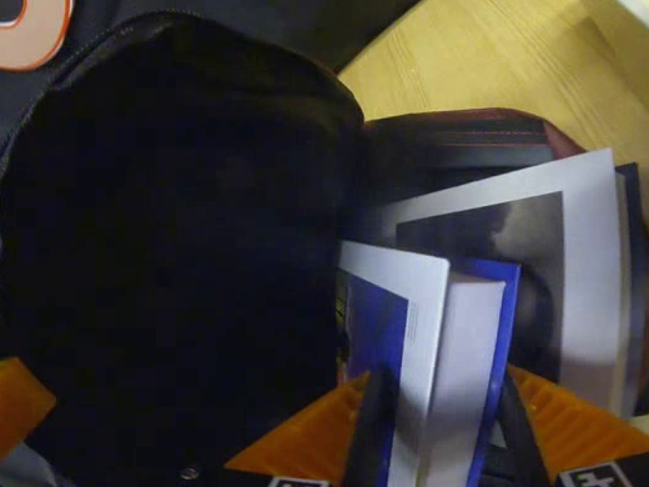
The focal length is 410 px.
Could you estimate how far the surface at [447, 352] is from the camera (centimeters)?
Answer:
11.2
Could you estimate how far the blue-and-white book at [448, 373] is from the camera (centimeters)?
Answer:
11.2
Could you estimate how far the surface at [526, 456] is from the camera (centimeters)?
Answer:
7.1
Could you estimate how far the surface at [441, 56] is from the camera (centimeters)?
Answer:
34.4
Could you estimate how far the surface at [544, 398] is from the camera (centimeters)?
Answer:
9.8
